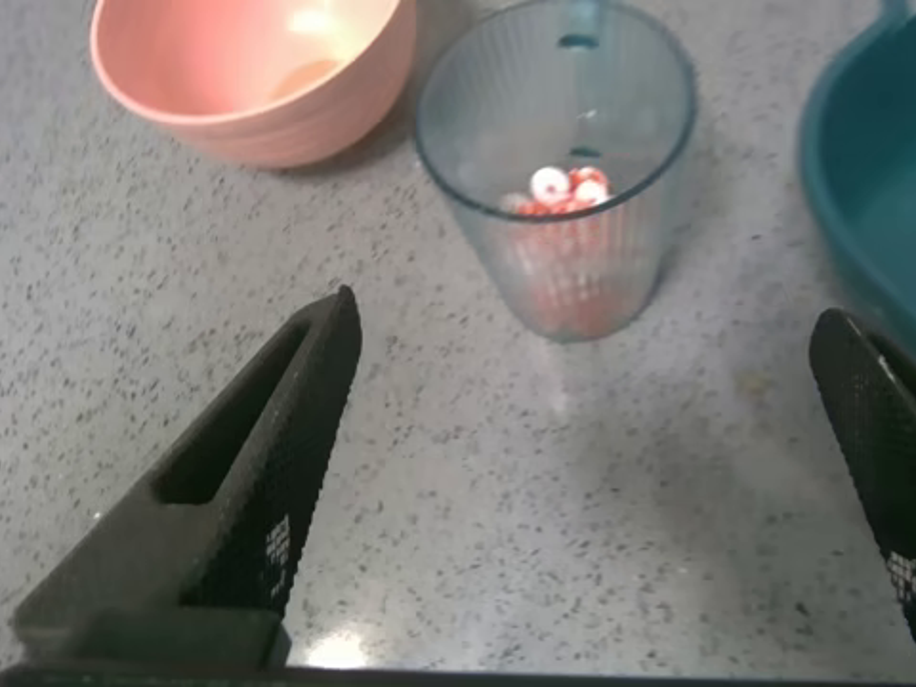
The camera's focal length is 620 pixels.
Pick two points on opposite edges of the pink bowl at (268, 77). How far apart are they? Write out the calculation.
Physical size ≈ 12.5 cm
Opposite edges: (104, 83), (403, 83)
Size in the image = 403 − 104 = 299 px
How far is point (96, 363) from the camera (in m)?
0.297
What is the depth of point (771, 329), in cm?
26.1
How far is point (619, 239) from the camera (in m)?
0.195
